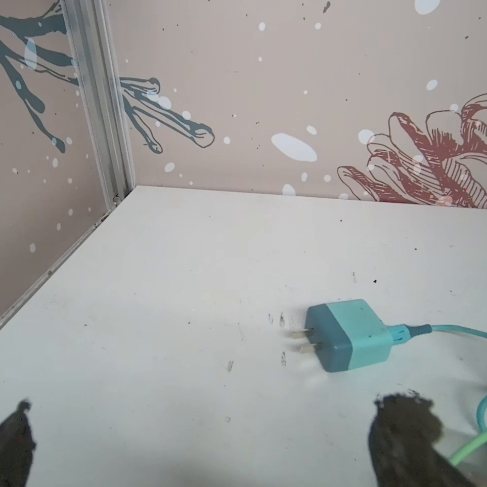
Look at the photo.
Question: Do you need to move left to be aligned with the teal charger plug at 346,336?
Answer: No

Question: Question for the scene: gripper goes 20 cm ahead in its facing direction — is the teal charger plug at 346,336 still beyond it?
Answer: No

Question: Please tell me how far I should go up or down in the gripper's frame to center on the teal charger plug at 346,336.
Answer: 7.7 cm down

